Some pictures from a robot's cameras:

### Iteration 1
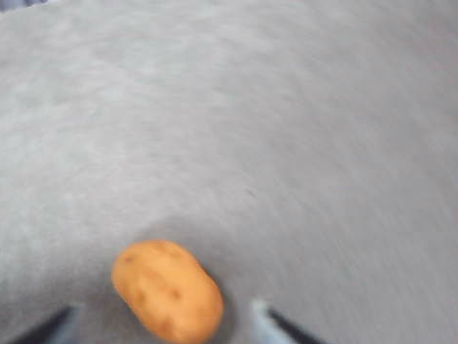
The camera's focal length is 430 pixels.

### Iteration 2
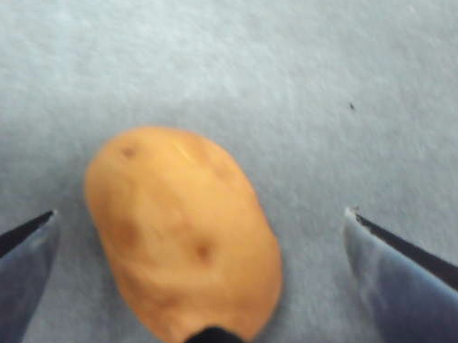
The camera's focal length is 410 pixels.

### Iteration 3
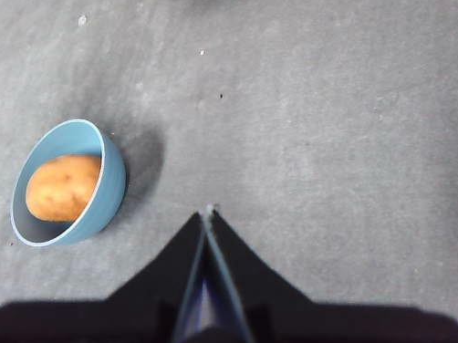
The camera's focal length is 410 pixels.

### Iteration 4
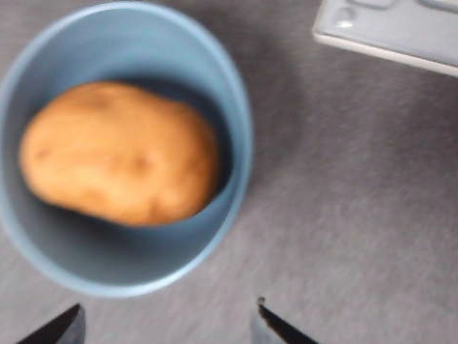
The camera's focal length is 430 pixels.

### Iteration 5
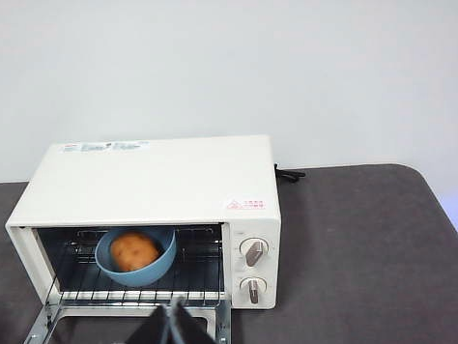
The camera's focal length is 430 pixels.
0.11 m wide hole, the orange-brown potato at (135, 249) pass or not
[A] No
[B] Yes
[B]
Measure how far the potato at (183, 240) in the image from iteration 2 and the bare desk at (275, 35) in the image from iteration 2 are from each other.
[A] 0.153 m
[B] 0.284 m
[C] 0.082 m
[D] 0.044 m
[A]
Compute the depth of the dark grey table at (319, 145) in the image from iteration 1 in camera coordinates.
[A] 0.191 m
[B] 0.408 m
[B]
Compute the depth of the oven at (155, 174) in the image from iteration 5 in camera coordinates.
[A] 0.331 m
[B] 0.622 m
[B]
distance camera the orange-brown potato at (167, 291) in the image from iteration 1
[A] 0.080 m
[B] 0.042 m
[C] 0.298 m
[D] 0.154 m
[C]
